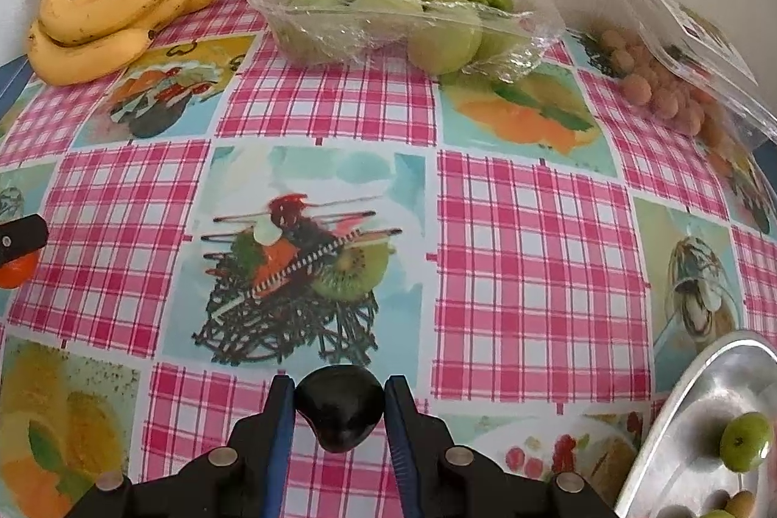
Q: Could you tell me whether the dark plum would fit into a gap 1.2 centimeters wide? Yes or no?
A: No.
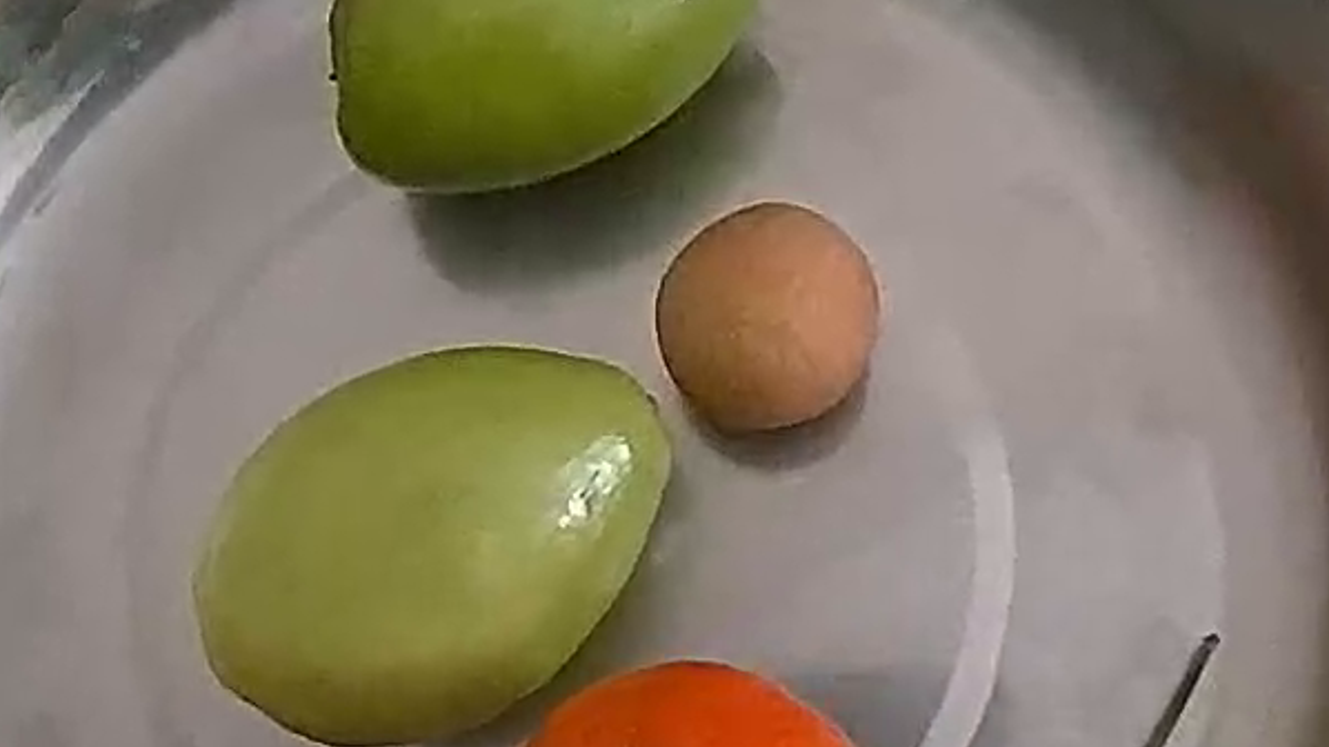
Q: Could you tell me whether the small brown fruit would fit into a gap 5.5 centimeters wide? Yes or no?
A: Yes.
